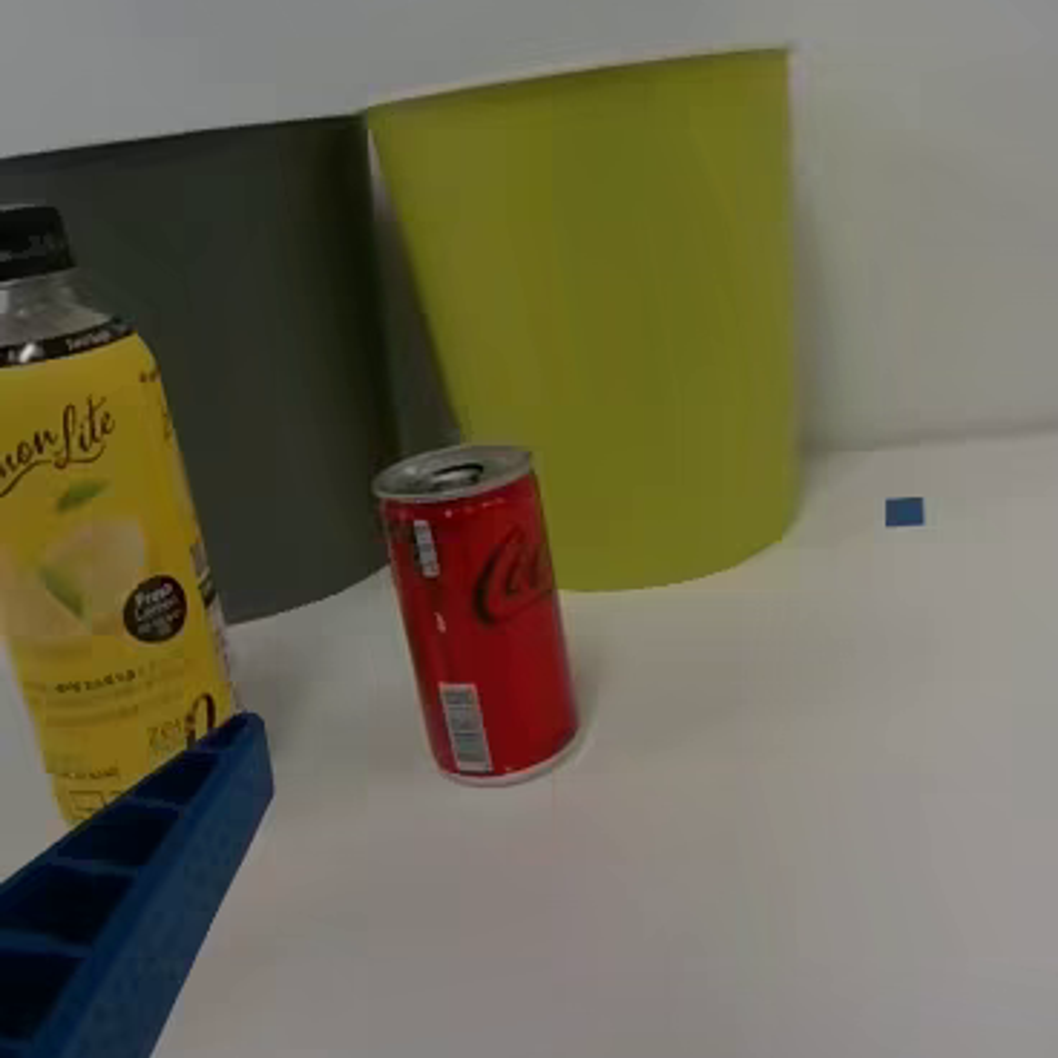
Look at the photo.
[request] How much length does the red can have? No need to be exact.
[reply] 4 inches
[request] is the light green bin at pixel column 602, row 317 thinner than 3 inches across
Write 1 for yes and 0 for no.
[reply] 0
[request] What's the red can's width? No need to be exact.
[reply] 2 inches
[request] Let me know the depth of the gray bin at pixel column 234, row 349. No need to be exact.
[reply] 20 inches
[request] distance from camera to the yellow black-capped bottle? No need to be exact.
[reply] 14 inches
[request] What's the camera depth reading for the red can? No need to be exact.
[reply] 14 inches
